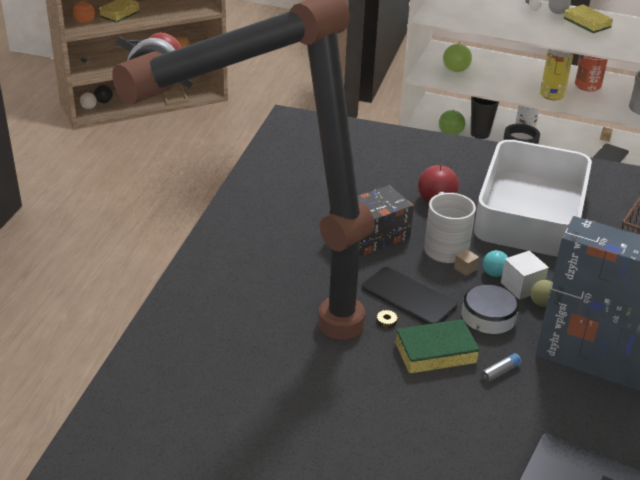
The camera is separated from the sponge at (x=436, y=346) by 1.44 m.
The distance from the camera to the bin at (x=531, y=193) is 1.82 m.
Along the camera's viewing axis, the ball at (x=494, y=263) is 1.59 m out.
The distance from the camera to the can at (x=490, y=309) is 1.50 m.
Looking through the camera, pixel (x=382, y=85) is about 3.71 m away.
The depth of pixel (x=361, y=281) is 1.60 m.
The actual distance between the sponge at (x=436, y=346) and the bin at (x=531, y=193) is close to 0.50 m.
